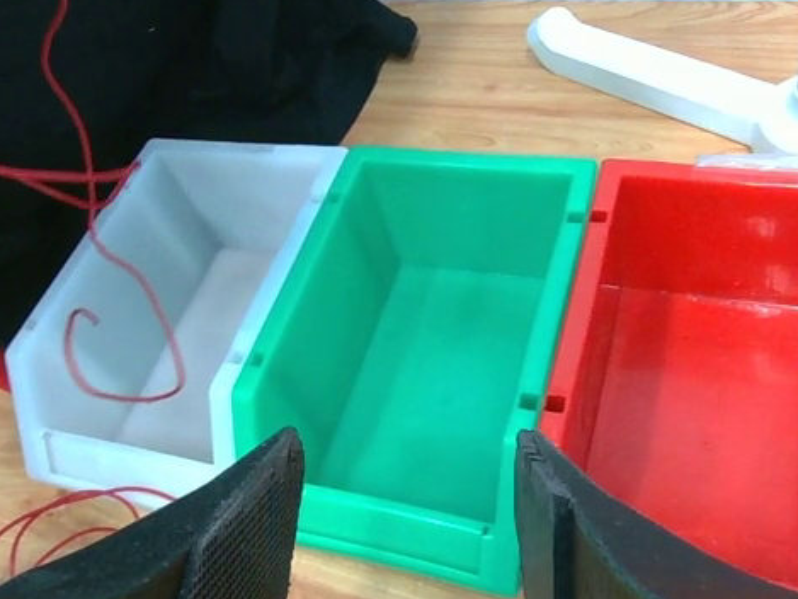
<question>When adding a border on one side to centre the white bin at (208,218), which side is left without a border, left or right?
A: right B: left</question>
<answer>A</answer>
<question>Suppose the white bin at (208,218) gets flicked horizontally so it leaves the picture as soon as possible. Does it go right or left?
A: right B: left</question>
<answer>B</answer>
